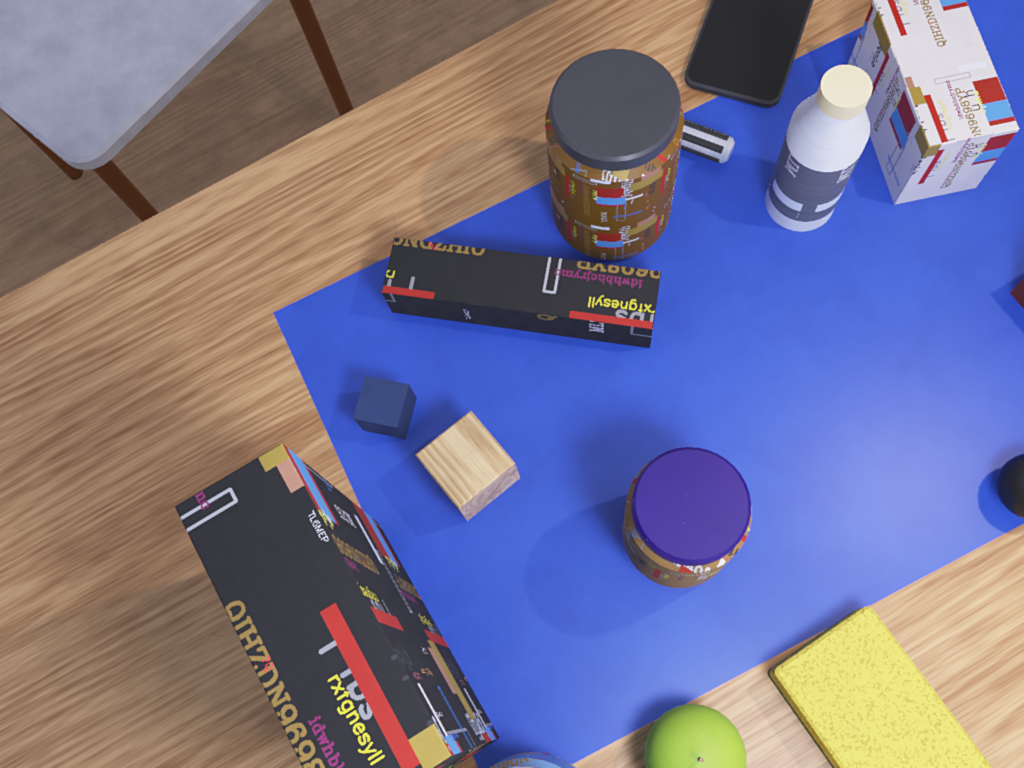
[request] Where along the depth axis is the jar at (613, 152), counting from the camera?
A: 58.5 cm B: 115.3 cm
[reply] A: 58.5 cm
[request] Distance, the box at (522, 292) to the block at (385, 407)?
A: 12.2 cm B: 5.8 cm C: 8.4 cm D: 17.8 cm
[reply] A: 12.2 cm
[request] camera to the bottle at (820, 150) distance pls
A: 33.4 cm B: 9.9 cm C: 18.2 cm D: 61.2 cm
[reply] D: 61.2 cm
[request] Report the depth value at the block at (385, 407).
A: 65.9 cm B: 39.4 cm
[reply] A: 65.9 cm
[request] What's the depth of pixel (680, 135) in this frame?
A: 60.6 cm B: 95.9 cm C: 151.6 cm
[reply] A: 60.6 cm
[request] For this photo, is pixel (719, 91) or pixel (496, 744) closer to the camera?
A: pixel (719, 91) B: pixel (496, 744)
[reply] B: pixel (496, 744)
